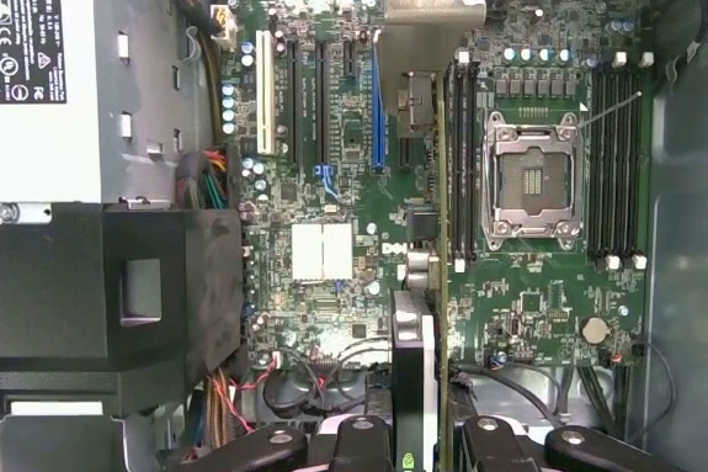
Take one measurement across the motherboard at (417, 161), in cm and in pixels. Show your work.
Physical size ≈ 31.1 cm
Endpoints: (228, 161), (648, 161)
Apparent size = 648 - 228 = 420 px
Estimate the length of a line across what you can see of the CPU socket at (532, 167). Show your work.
Physical size ≈ 8.2 cm
Endpoints: (531, 236), (533, 125)
Apparent size = √((533 - 531)² + (236 - 125)²) = 111 px
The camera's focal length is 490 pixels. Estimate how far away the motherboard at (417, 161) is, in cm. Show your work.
Depth = focal length × physical size / apparent size = 490 × 31.1 / 420 = 36.3 cm
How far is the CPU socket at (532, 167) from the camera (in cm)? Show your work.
Depth = focal length × physical size / apparent size = 490 × 8.2 / 111 = 36.2 cm
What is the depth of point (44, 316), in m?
0.217
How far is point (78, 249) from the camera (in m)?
0.215
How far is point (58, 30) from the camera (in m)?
0.210
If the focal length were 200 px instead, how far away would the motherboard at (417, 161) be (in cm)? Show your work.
Depth = focal length × physical size / apparent size = 200 × 31.1 / 420 = 14.8 cm
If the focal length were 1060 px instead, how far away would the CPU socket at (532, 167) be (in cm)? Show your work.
Depth = focal length × physical size / apparent size = 1060 × 8.2 / 111 = 78.3 cm
